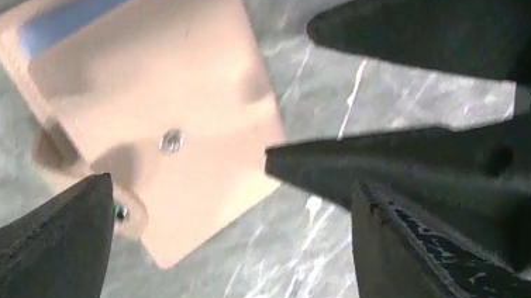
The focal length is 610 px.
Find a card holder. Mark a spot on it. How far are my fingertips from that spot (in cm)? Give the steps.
Where the fingertips would meet: at (231, 190), depth ≈ 14.9 cm
Card holder: at (127, 51), depth ≈ 19.7 cm
Ahead = object depth − fingertip depth = 19.7 − 14.9 = 4.8 cm
Right of the fingertips ≈ -3.6 cm
Down from the fingertips ≈ -3.9 cm
Straight-line distance = √(ahead² + right² + down²) = √(4.8² + (-3.6)² + (-3.9)²) = 7.2 cm
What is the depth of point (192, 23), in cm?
20.3
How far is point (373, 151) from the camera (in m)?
0.167
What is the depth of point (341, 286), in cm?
35.7
